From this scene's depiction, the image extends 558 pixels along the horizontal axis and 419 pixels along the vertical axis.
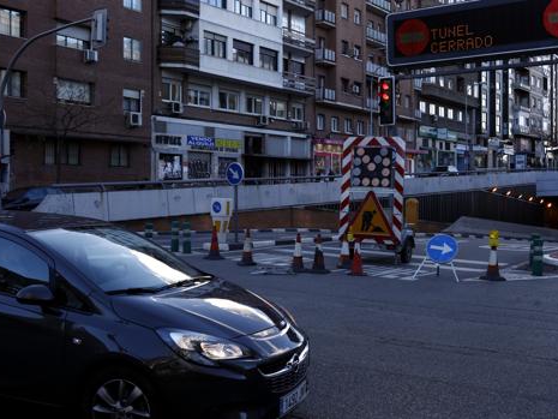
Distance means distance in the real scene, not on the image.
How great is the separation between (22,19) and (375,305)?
2848 centimetres

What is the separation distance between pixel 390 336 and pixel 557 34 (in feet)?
50.2

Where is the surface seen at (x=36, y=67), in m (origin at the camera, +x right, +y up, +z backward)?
(-11.59, 6.77, -33.61)

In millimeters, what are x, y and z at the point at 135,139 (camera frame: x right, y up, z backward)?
(-7840, 3789, -38379)

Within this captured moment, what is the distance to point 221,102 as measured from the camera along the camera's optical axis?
146ft

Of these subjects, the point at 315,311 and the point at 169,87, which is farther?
the point at 169,87

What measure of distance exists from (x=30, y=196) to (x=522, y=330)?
59.1ft

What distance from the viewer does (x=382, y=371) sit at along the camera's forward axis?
6556 millimetres

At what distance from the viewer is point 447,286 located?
12673 millimetres

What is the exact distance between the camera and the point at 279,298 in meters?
10.8

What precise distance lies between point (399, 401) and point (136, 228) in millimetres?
21177

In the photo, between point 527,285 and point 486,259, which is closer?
point 527,285

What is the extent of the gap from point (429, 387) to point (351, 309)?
13.0 feet

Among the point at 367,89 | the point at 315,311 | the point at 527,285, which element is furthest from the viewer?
the point at 367,89

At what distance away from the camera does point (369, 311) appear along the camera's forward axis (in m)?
9.86

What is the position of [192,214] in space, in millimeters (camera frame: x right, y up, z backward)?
(-3421, -190, -27952)

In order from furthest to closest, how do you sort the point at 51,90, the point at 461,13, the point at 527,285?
the point at 51,90 > the point at 461,13 > the point at 527,285

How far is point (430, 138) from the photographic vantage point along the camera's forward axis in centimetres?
7201

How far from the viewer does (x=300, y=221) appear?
32.2m

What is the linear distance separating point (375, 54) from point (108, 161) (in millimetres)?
32325

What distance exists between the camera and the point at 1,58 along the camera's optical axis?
1260 inches

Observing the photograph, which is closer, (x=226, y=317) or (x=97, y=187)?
(x=226, y=317)

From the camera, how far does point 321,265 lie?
46.9 feet
